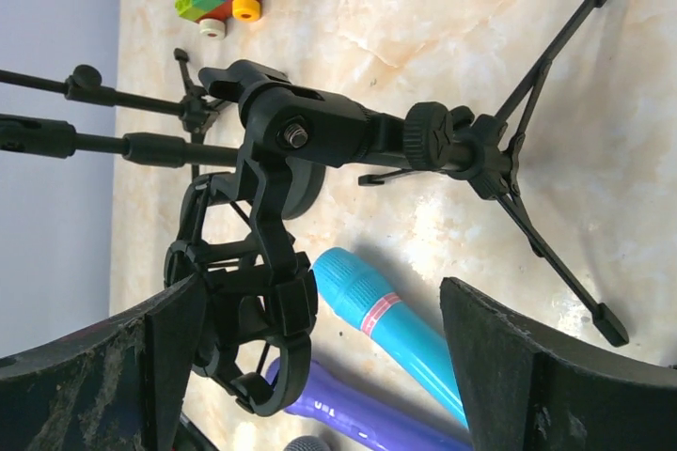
Prompt: Tell me the along-axis distance from the gripper's tips to the purple microphone @ (331, 403).
Response: about 2.0 centimeters

Prompt: By how much, and which way, is the purple microphone @ (331, 403) off to the side of the gripper?
Response: right 0.3 centimeters

